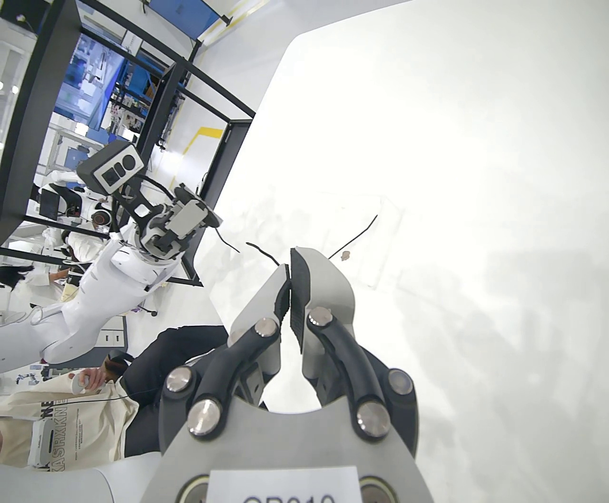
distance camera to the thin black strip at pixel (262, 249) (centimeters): 40.7
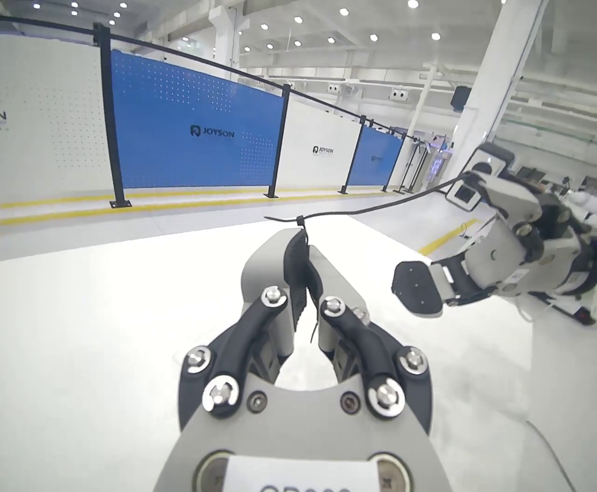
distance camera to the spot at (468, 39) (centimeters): 380.4
